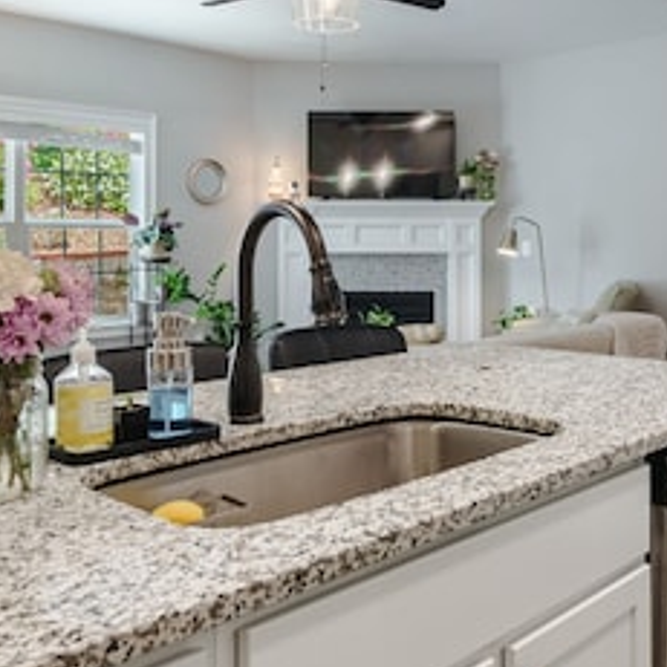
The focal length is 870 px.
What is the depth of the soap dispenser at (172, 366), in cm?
142.7
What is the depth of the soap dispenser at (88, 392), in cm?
125.8
